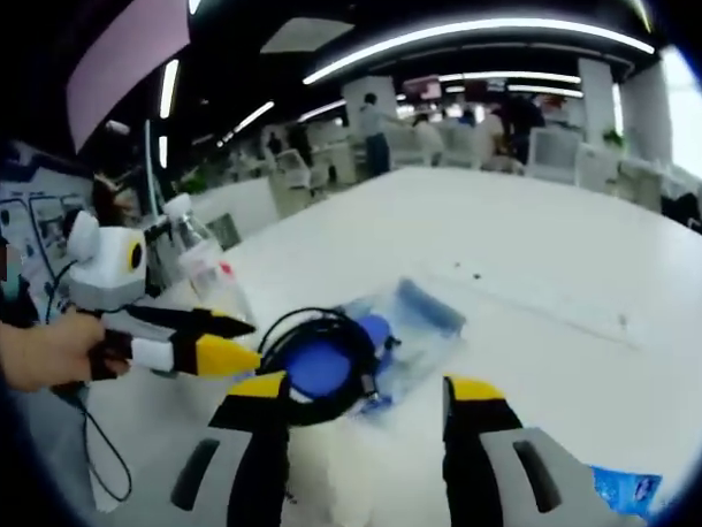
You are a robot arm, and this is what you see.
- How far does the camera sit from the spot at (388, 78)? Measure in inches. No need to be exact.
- approx. 162 inches
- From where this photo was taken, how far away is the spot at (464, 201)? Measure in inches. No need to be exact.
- approx. 19 inches
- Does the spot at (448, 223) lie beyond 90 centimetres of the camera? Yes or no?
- no
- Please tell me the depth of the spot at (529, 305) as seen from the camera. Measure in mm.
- approx. 201 millimetres
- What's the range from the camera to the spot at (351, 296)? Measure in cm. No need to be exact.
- approx. 29 centimetres
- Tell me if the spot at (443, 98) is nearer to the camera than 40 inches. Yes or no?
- no
